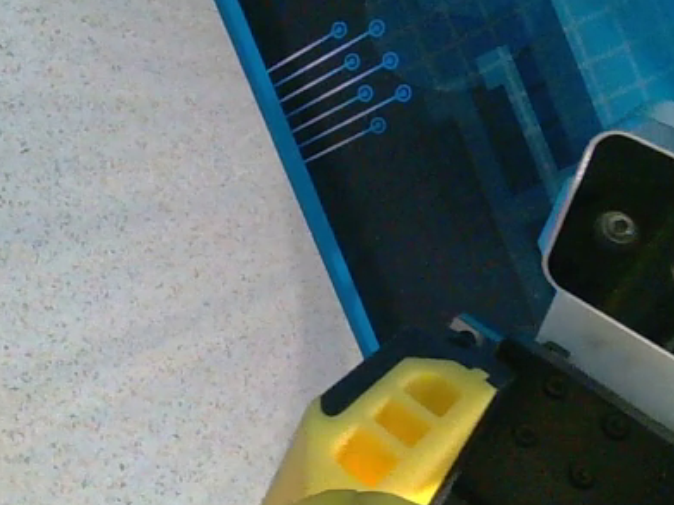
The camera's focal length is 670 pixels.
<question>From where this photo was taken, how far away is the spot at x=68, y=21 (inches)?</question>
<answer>19.7</answer>
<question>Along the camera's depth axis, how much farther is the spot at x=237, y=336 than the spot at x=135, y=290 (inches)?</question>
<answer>3.0</answer>
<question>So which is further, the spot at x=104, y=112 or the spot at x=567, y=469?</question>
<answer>spot at x=104, y=112</answer>
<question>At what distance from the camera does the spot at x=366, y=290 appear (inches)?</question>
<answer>29.8</answer>
